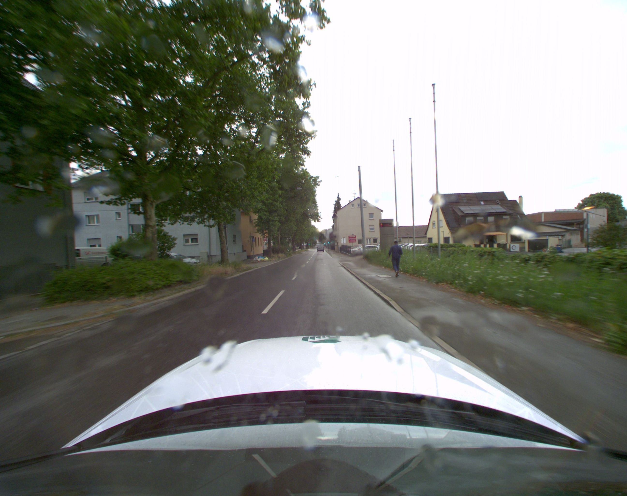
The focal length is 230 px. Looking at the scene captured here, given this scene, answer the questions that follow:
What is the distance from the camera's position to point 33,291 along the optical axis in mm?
9657

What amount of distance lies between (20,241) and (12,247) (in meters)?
0.43

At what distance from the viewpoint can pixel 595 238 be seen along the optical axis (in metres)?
22.6

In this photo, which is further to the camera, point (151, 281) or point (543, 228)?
point (543, 228)

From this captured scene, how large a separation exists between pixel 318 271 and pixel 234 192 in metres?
6.86

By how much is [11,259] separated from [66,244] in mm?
2477

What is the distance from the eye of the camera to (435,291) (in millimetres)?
7168

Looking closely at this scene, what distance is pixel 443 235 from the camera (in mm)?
40643

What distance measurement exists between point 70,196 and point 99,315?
43.9 ft

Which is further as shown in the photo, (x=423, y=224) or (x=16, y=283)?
(x=423, y=224)

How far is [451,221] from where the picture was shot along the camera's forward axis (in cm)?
3895

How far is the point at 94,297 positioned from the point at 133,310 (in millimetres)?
1970

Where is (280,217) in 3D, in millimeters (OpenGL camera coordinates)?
(-4751, 3665, -29551)

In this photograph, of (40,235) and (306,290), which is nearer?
(306,290)

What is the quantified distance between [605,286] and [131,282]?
449 inches

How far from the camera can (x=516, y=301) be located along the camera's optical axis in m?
5.28

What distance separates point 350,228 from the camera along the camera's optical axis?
55474 mm

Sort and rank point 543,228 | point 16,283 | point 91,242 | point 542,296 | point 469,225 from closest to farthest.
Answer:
1. point 542,296
2. point 16,283
3. point 91,242
4. point 469,225
5. point 543,228

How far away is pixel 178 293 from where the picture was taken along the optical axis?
25.6 feet

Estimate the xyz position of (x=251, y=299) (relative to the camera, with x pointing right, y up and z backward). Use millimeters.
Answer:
(-1990, -1571, -7029)

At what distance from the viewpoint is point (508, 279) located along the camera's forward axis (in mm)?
6118

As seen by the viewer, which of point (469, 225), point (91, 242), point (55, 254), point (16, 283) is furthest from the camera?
point (469, 225)

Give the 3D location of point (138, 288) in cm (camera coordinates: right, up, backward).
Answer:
(-529, -121, -691)
